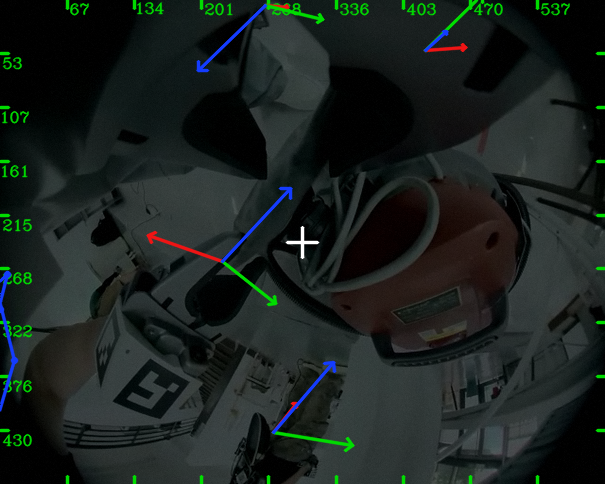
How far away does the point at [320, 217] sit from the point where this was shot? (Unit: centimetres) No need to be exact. 14 cm.
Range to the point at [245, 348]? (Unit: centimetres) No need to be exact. 223 cm.
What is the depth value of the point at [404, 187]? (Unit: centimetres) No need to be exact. 10 cm.
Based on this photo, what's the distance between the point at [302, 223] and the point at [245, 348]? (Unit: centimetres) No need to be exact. 304 cm.
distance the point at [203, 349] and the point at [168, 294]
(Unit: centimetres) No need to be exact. 7 cm.
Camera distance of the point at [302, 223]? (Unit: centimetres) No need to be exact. 15 cm.
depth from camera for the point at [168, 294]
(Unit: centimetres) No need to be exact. 9 cm.
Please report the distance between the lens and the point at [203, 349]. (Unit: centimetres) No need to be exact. 11 cm.
